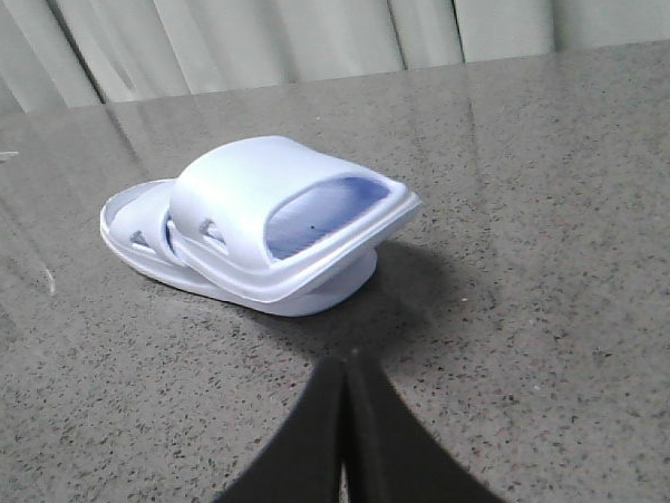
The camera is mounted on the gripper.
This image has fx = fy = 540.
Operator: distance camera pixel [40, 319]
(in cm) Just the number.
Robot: 41.5
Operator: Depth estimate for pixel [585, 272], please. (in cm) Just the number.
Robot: 28.5
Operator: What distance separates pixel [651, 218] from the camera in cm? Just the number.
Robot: 30.5
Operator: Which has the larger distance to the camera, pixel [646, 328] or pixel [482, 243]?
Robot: pixel [482, 243]
